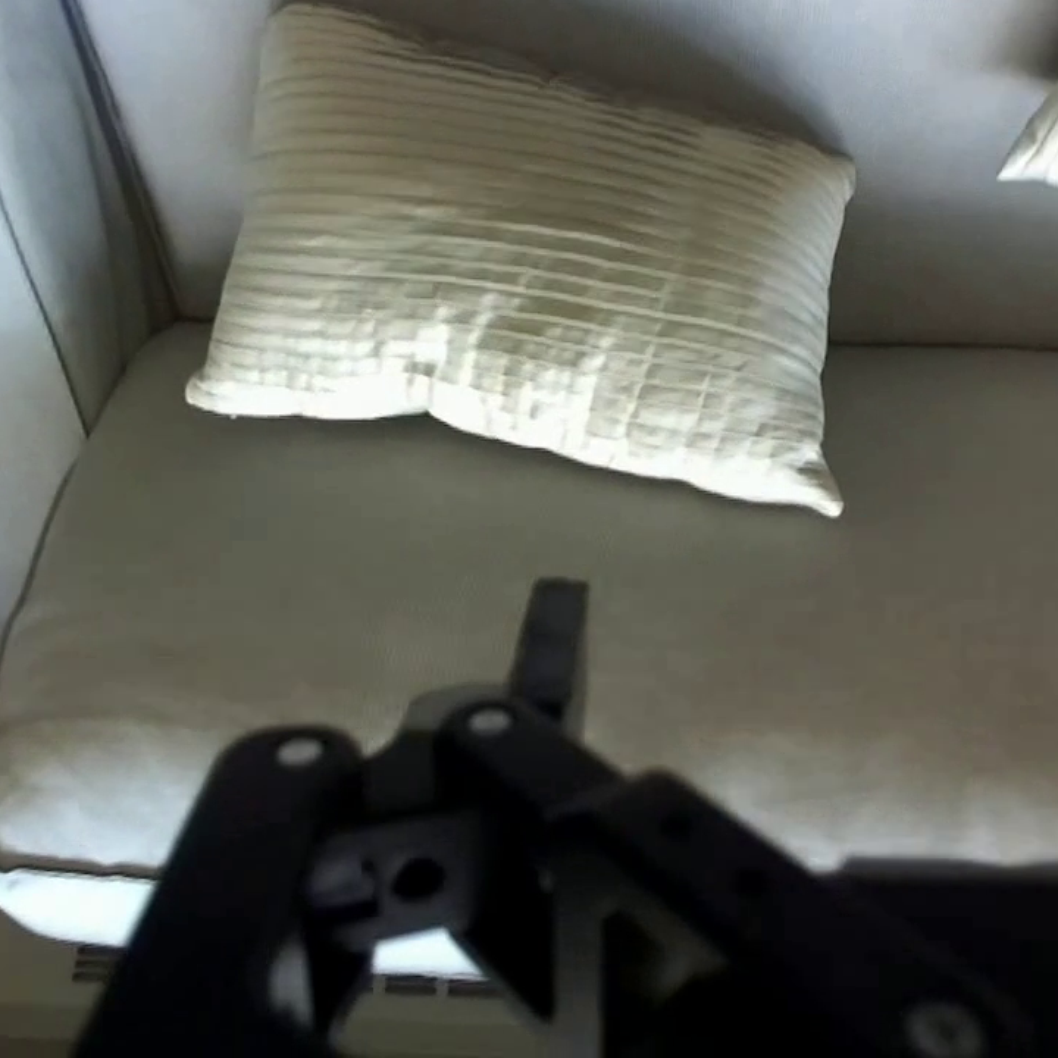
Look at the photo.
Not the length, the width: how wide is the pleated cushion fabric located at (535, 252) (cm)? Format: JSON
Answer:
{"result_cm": 24.1}
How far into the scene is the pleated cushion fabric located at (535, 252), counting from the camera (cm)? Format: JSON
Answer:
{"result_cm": 64.7}
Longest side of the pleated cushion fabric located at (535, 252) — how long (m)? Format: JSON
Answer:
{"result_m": 0.378}
